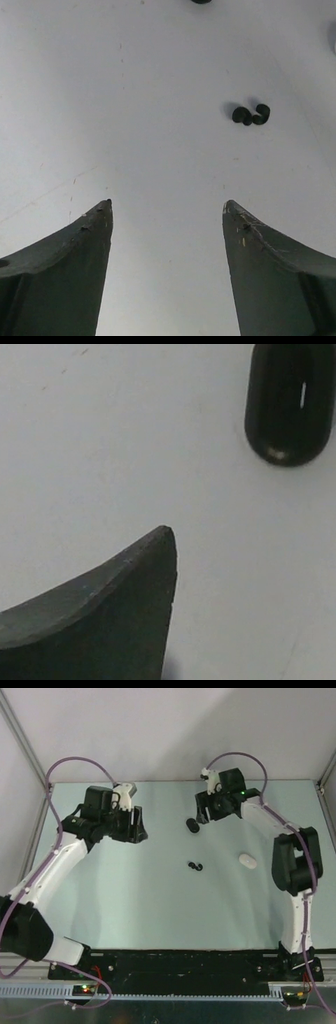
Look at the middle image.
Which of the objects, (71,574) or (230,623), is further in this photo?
(71,574)

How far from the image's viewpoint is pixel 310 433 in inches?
8.15

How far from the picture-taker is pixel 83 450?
0.28m

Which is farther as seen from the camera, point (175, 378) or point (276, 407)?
point (175, 378)

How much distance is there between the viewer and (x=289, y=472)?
234 millimetres

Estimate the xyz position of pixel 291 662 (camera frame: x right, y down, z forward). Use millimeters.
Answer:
(63, 77, 250)

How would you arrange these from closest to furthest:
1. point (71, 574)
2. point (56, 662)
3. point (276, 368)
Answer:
point (56, 662), point (276, 368), point (71, 574)

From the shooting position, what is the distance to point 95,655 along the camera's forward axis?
3.52 inches

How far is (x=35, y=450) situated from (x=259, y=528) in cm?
13.2

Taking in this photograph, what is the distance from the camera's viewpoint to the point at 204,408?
24.6cm

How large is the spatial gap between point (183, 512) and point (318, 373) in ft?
0.33

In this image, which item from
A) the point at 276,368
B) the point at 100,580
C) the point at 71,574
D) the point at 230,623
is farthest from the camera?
the point at 71,574

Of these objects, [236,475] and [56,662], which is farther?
[236,475]

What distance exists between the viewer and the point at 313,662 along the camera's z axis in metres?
0.24

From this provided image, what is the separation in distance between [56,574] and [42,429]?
8.1cm

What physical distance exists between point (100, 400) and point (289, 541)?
123 mm

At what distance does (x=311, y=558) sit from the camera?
236mm

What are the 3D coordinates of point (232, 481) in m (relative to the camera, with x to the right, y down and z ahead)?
(0.033, -0.015, 0.246)

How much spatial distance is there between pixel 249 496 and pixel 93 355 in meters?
0.11

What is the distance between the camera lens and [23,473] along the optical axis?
0.30 meters

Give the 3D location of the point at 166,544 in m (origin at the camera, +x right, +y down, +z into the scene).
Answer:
(0.000, 0.009, 0.136)

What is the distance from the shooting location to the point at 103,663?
0.09 metres

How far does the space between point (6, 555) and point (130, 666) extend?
0.721ft
